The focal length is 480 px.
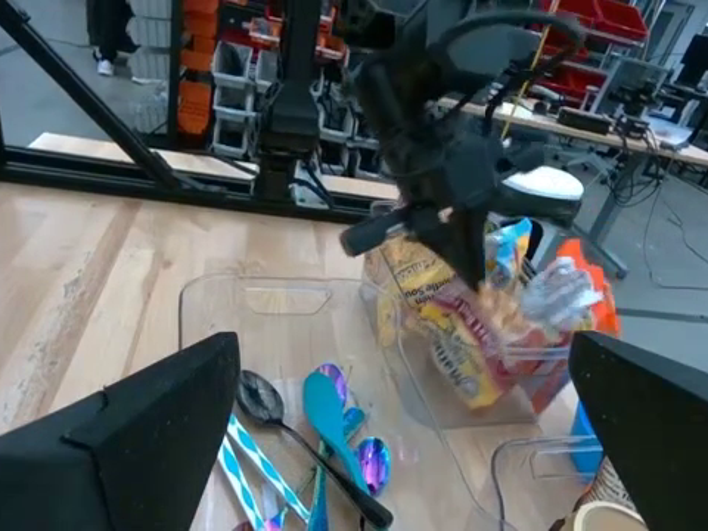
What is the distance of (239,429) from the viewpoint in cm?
36.9

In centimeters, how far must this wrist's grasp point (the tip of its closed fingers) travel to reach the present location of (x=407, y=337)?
37.4

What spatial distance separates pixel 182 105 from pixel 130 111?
15.69 inches

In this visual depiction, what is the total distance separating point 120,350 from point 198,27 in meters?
2.465

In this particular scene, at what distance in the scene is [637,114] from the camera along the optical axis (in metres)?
2.909

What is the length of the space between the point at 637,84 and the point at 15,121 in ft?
12.170

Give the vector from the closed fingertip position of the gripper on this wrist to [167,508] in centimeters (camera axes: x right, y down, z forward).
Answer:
(-4.1, 2.0, -3.2)

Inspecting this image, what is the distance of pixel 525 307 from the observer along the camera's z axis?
42.1cm

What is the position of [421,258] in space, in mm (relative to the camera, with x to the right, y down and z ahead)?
(71, -7, 507)

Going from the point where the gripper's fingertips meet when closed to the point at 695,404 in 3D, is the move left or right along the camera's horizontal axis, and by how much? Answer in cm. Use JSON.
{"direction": "right", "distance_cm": 4.1}

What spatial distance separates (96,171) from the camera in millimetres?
670

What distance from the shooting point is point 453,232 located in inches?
15.28

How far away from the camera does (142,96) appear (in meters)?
3.042

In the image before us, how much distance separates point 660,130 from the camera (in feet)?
8.749

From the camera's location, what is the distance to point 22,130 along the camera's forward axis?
2.422 m

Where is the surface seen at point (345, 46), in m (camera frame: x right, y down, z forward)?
(-0.006, -0.174, 0.383)

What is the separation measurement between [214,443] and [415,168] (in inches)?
11.12

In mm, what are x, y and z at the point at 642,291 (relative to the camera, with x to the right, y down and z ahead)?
(1627, 147, 2680)

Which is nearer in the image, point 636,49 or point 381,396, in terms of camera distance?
point 381,396

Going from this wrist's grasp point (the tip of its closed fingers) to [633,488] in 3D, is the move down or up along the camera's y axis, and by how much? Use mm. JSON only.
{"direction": "down", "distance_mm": 21}

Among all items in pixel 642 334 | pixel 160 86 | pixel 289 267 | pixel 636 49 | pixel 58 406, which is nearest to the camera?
pixel 58 406

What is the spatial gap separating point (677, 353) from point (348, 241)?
7.840 feet

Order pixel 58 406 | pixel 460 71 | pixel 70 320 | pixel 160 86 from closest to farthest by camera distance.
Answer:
pixel 460 71, pixel 58 406, pixel 70 320, pixel 160 86

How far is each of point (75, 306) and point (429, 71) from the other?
0.390m

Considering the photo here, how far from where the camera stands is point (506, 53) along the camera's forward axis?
1.084 ft

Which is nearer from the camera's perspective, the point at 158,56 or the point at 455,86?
the point at 455,86

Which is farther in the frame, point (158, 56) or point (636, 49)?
point (636, 49)
